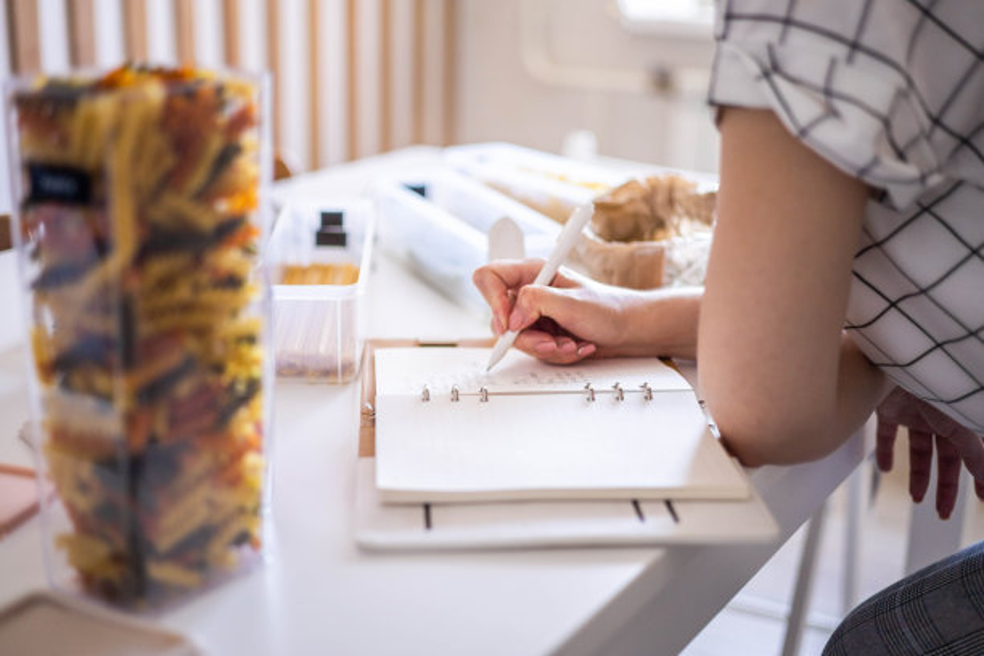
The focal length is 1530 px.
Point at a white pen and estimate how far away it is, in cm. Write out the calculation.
Position in the image: (547, 272)
Opposite edges: (486, 372), (590, 203)
Apparent span = √((590 - 486)² + (372 - 203)²) = 198 px
Physical span ≈ 12.4 cm
Depth = focal length × physical span / apparent span = 1530 × 12.4 / 198 = 95.8 cm
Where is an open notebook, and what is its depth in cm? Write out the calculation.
Position in the image: (542, 431)
Opposite edges: (378, 418), (722, 447)
Apparent span = √((722 - 378)² + (447 - 418)²) = 345 px
Physical span ≈ 19.3 cm
Depth = focal length × physical span / apparent span = 1530 × 19.3 / 345 = 85.6 cm
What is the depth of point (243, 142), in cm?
71.1
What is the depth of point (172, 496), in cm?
72.2
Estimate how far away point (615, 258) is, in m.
1.053
